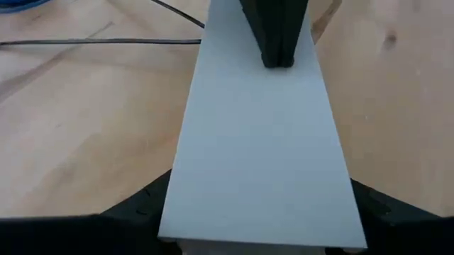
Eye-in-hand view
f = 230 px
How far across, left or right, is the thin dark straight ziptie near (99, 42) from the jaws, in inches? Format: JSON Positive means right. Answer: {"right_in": -4.5}
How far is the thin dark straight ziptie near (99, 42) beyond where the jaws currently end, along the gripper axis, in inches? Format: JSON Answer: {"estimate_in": 3.9}
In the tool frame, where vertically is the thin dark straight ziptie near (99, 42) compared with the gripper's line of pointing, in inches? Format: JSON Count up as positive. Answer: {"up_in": 2.3}
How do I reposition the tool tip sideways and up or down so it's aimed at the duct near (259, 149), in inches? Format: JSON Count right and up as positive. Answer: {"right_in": 0.0, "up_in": 0.9}
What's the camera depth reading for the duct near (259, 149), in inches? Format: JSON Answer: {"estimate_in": 3.1}
